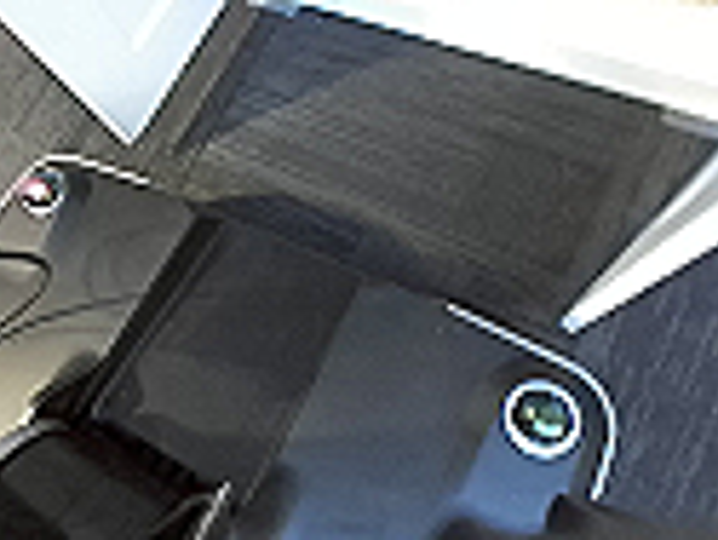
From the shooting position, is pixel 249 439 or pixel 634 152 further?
pixel 634 152

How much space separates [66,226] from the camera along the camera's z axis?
514 millimetres

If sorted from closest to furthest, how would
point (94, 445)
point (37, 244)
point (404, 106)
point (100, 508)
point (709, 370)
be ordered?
point (100, 508) → point (94, 445) → point (37, 244) → point (709, 370) → point (404, 106)

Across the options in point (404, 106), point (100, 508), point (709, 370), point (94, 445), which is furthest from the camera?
point (404, 106)

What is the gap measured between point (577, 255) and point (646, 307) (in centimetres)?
10.6

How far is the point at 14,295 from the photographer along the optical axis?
0.486 m

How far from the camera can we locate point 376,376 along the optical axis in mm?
441

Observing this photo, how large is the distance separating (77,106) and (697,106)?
1002mm

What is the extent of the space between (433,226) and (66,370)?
1.725ft

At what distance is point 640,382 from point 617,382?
27 mm

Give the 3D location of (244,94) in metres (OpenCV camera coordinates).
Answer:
(-0.202, -0.308, 0.866)

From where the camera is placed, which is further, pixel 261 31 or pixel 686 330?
pixel 261 31

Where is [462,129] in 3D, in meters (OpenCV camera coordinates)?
(0.157, -0.218, 0.801)

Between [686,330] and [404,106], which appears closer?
[686,330]

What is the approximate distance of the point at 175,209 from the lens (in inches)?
20.40

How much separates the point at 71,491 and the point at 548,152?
0.731 metres

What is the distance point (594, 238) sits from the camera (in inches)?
28.97

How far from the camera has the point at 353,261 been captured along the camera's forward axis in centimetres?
76.3

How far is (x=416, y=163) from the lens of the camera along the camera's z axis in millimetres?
796

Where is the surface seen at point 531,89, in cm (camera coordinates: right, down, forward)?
(26.1, -27.8, 80.5)

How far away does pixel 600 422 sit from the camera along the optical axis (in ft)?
1.374

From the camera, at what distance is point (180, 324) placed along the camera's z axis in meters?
0.500

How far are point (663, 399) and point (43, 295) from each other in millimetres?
743
